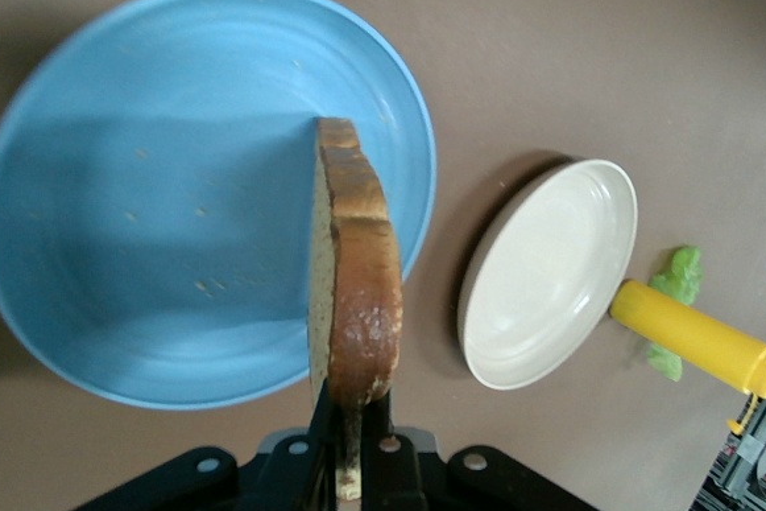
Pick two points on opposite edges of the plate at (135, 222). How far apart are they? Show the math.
Actual size: about 19.3 cm
Edge pixels: (33, 355), (372, 28)
Size in the image = sqrt((372 - 33)^2 + (355 - 28)^2) = 471 px
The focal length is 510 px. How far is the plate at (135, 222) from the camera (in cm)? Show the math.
Depth = focal length * actual size / size in the image = 510 * 19.3 / 471 = 20.9 cm
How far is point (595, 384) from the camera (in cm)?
59.0
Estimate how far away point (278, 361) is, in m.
0.27
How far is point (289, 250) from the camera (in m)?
0.27
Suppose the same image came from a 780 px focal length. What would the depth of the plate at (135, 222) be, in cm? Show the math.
Depth = focal length * actual size / size in the image = 780 * 19.3 / 471 = 32.0 cm
